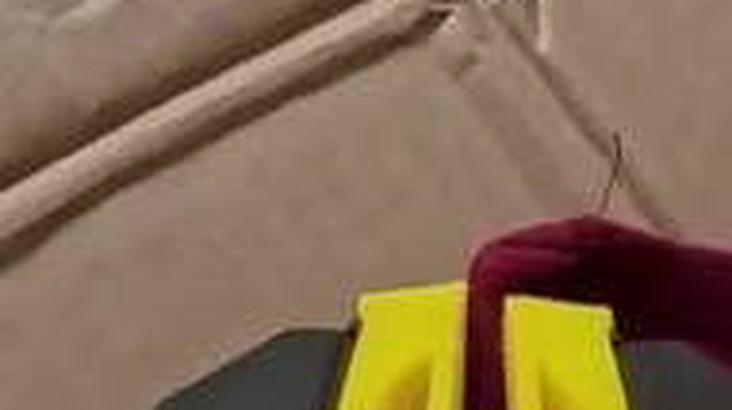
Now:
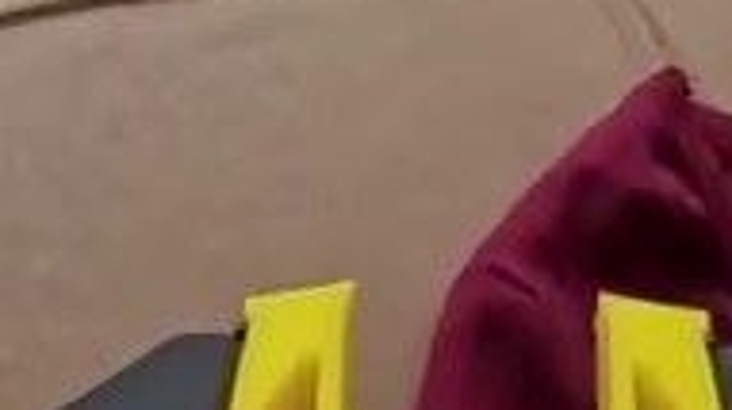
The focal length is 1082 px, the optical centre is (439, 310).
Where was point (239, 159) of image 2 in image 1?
out of view
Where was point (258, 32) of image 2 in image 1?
out of view
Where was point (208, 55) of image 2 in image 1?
out of view
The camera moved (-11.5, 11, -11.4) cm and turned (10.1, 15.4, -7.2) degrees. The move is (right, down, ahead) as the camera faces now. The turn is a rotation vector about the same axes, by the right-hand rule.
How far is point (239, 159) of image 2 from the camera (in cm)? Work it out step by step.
In image 1: out of view, so can't triangulate
Depth by eye: about 27.1 cm
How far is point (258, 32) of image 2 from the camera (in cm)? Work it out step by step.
In image 1: out of view, so can't triangulate
Depth by eye: about 29.0 cm
